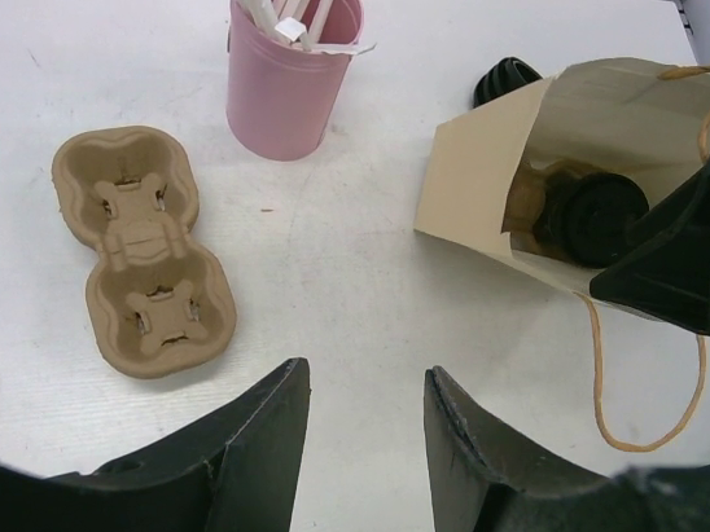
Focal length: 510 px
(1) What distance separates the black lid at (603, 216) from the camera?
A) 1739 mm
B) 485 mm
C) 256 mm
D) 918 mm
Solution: B)
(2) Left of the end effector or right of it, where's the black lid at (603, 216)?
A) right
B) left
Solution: A)
